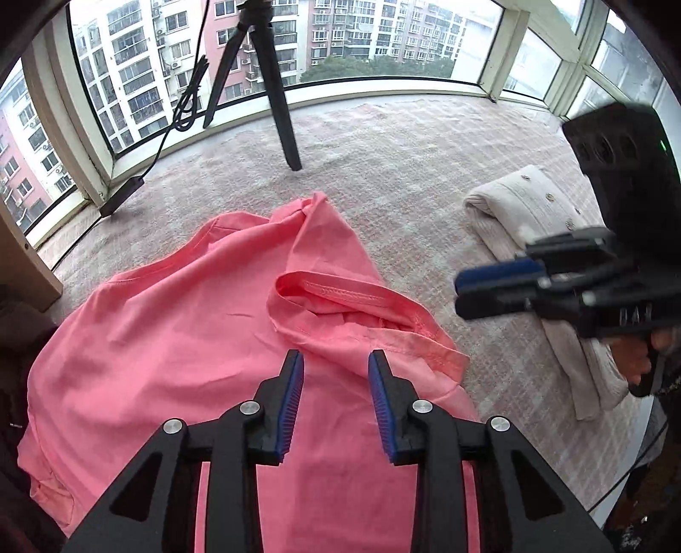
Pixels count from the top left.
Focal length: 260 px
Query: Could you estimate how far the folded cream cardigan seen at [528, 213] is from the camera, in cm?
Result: 19.0 centimetres
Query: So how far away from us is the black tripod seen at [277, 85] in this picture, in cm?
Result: 17.2 centimetres
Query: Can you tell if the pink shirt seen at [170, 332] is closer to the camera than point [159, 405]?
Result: no
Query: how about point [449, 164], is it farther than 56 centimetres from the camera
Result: no
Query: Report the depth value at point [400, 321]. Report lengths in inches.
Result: 6.6 inches
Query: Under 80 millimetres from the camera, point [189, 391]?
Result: no
